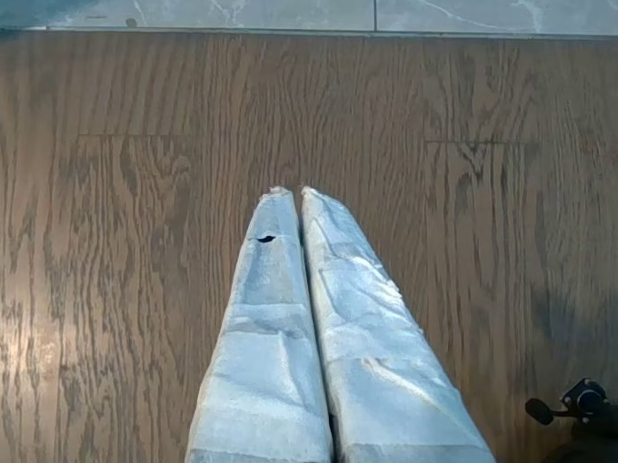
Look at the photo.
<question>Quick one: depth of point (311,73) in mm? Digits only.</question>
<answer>696</answer>
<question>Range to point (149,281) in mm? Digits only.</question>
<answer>630</answer>
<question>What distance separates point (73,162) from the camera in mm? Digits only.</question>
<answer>647</answer>
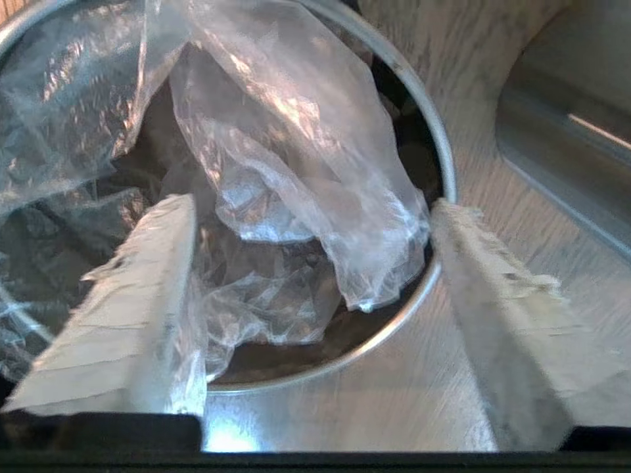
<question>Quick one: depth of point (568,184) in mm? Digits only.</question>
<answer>404</answer>
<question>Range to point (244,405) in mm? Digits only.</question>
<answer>721</answer>
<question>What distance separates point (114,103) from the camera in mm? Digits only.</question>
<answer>135</answer>
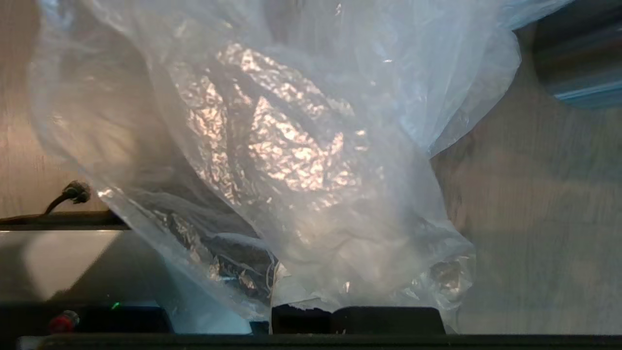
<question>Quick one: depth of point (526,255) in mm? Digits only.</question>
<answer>616</answer>
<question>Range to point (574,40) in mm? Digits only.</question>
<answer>499</answer>
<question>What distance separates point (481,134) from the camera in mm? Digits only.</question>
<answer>585</answer>
